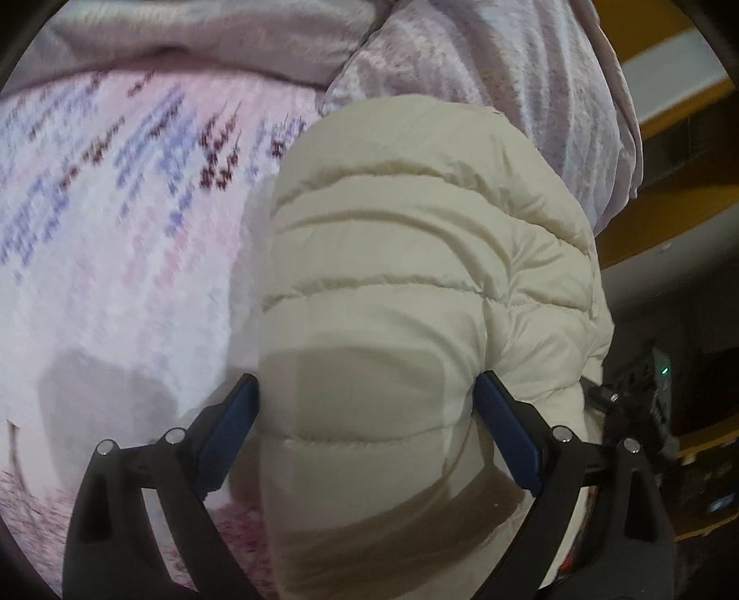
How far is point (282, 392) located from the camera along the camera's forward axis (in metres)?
0.093

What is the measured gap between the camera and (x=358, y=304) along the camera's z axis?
0.305 feet

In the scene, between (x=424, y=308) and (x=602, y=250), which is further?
(x=602, y=250)

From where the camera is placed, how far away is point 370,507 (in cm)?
8.0

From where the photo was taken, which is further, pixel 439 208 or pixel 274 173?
pixel 274 173

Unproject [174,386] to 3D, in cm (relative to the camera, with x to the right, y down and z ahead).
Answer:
(-8.7, 3.8, 10.2)

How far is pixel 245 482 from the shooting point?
0.346 feet

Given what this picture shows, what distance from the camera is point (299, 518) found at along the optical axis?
8.0 centimetres

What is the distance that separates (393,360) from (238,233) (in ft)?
0.376

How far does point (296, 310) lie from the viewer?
0.099 meters

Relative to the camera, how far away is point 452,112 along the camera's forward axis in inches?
4.68

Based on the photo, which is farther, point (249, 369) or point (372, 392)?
point (249, 369)

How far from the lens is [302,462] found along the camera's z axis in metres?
0.085

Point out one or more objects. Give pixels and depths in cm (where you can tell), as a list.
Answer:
- bed sheet (116, 222)
- puffy cream jacket (407, 286): 9.6 cm
- pale crumpled blanket (508, 69)

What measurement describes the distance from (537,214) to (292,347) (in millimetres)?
134

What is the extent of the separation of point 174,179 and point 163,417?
129 mm

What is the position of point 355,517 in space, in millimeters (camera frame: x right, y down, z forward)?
(-5, 76, 79)
